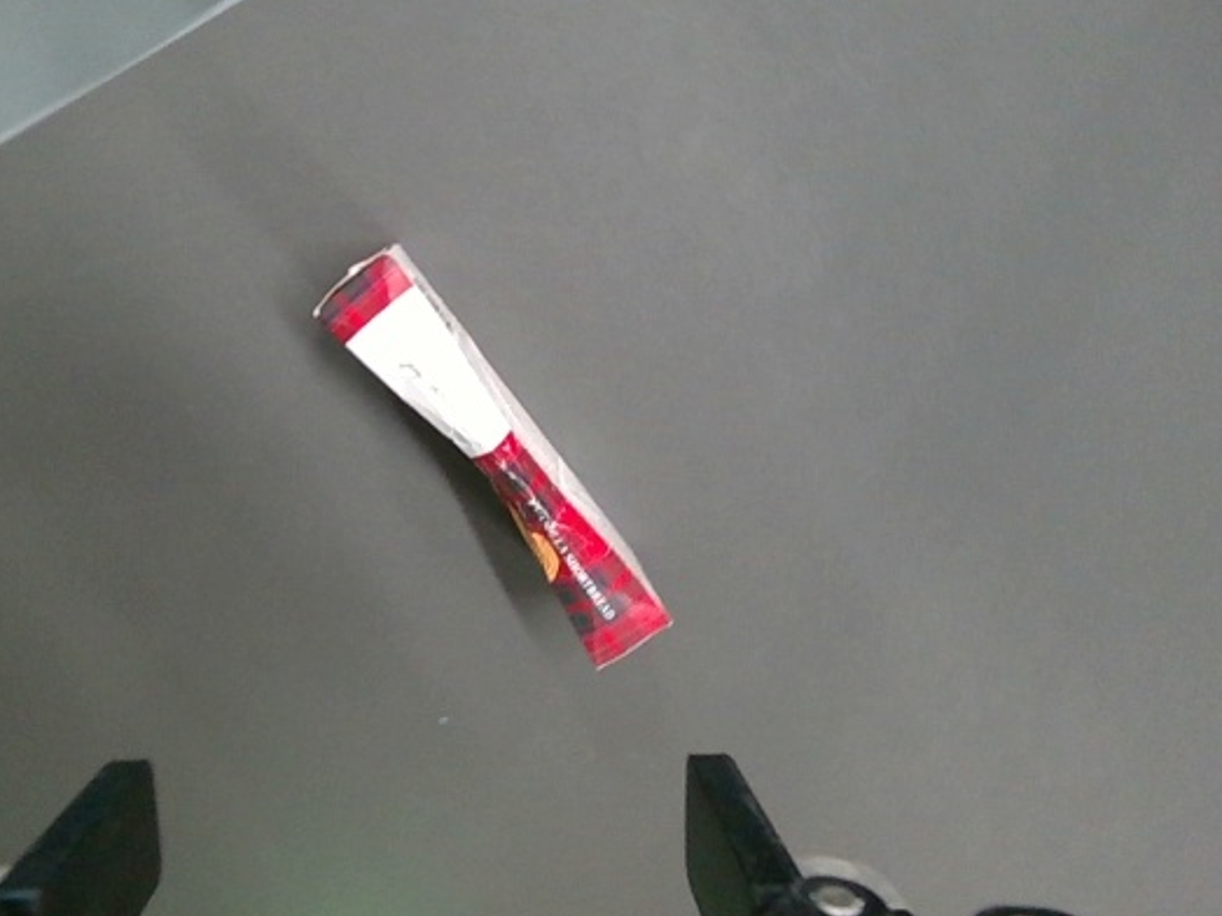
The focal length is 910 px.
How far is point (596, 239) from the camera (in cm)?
47.0
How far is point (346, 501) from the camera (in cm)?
51.0
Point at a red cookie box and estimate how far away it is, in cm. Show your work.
Pixel: (491, 456)
Edge pixels: (348, 269), (642, 642)
Span in the image = sqrt((642 - 348)**2 + (642 - 269)**2) = 475 px
Physical span ~ 21.4 cm
Distance from the camera = focal length * physical span / span in the image = 910 * 21.4 / 475 = 41.0 cm
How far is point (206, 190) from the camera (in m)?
0.461
